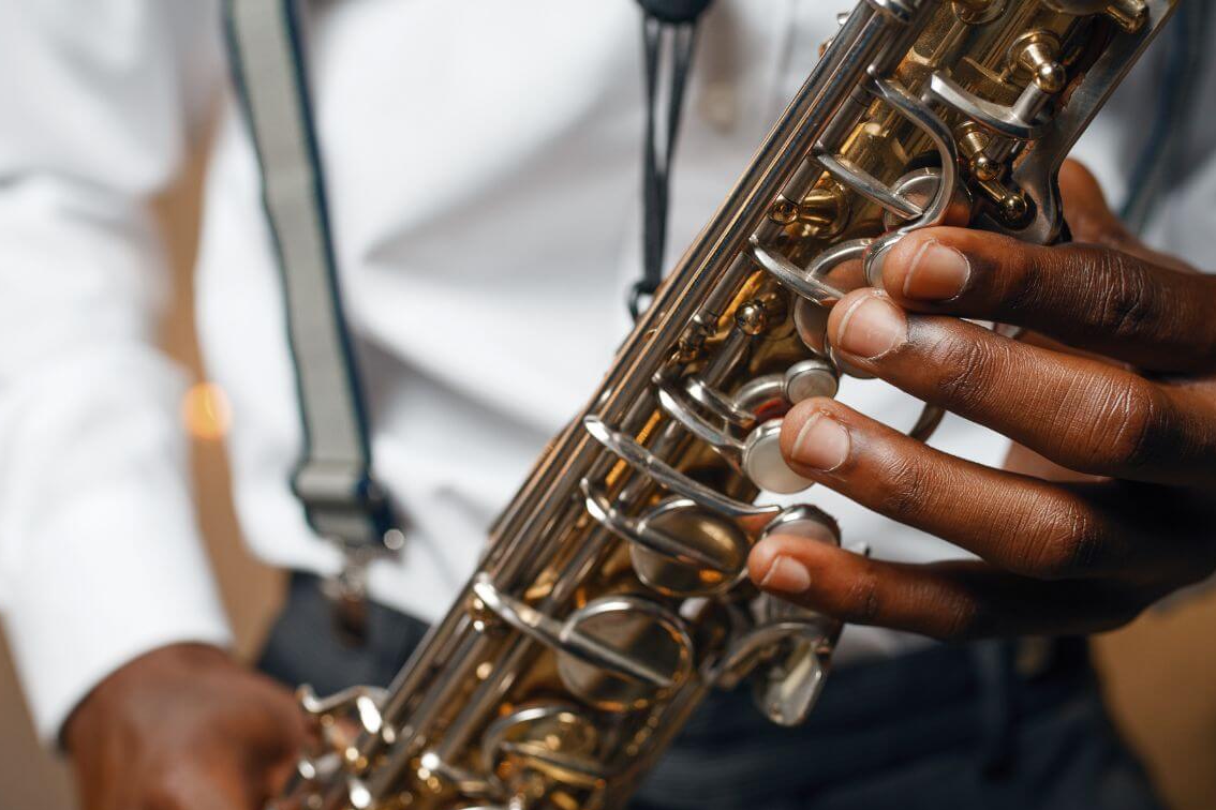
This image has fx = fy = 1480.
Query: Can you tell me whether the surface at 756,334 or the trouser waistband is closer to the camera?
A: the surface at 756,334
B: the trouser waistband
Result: A
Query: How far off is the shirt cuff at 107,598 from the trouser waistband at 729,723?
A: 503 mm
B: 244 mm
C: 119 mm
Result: B
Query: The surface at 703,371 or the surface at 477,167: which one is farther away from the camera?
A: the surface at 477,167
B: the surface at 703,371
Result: A
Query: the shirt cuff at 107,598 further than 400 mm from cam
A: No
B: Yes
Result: B
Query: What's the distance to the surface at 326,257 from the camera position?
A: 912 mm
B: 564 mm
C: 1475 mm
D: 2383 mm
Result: B
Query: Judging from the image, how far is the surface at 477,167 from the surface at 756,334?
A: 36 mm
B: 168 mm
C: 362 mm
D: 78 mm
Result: B
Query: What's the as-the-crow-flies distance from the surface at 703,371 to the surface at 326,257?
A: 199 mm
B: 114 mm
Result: A
